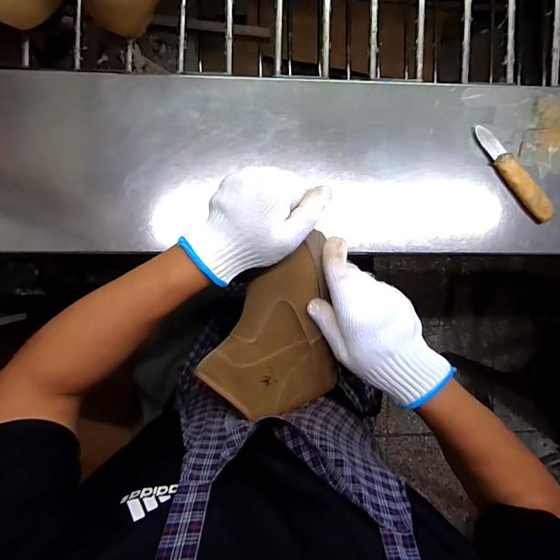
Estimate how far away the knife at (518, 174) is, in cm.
46.5
